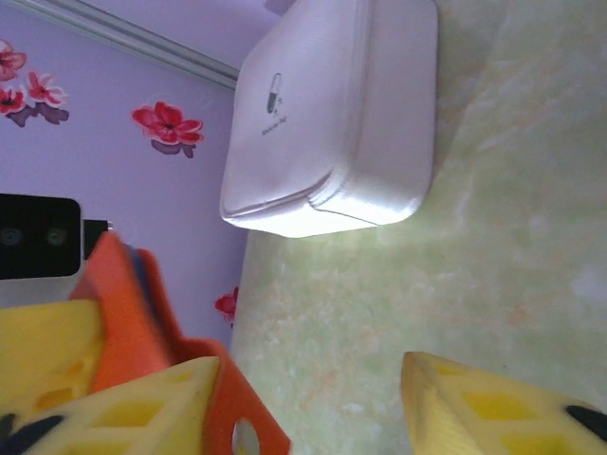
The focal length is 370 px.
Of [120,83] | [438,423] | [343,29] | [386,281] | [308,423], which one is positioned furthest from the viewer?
[120,83]

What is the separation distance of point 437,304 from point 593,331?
0.328 ft

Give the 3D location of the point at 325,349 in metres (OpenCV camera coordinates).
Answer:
(0.020, 0.126, 0.383)

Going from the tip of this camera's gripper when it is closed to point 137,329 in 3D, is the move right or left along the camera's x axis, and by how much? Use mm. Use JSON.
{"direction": "left", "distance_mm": 47}

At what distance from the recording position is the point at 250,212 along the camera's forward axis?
0.39m

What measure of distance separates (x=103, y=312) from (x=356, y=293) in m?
0.27

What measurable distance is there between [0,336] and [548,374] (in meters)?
0.26

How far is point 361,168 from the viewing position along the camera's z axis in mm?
272

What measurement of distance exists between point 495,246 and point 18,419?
0.854 ft

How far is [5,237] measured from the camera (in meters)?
0.17

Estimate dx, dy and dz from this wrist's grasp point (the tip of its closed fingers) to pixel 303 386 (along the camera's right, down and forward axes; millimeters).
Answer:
(-5, 137, 310)

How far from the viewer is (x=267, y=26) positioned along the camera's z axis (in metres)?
0.54

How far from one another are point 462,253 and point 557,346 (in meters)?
0.08

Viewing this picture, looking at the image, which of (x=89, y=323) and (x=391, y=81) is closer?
(x=89, y=323)

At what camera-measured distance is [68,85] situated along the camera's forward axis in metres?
0.56

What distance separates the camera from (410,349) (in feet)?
0.96

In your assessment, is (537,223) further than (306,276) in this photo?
No

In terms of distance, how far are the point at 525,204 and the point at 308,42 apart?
8.92 inches

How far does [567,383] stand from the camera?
200mm

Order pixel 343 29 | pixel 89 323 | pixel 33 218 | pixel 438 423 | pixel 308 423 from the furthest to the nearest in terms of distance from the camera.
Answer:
1. pixel 308 423
2. pixel 343 29
3. pixel 33 218
4. pixel 89 323
5. pixel 438 423

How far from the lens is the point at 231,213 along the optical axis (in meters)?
0.43

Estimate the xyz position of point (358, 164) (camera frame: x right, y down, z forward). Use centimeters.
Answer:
(3.8, -4.6, 26.9)

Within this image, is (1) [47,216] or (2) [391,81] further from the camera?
(2) [391,81]

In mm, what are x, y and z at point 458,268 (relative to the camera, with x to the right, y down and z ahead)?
(112, 30, 270)

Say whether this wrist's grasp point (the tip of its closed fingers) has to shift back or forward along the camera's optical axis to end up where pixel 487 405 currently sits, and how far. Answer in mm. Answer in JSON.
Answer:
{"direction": "back", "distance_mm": 21}

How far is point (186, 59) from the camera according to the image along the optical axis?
2.082 ft

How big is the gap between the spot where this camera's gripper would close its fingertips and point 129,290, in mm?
53
